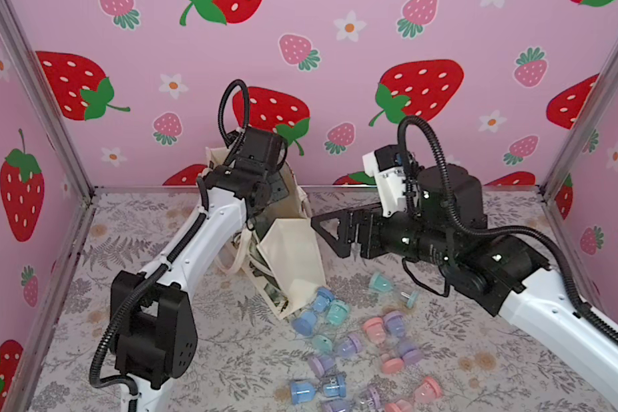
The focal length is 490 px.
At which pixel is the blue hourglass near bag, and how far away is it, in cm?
(323, 298), 101.0 cm
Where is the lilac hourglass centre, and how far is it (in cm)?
(336, 411), 84.7 cm
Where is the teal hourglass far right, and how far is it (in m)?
(410, 301), 0.996 m
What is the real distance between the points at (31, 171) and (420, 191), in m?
0.853
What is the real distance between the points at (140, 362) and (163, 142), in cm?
69.8
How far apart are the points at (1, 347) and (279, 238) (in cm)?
57.2
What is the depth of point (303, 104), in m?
1.093
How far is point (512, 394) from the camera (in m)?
0.904
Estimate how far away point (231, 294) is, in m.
1.041
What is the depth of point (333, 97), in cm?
108.1
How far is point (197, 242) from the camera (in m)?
0.621
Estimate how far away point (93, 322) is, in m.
0.999
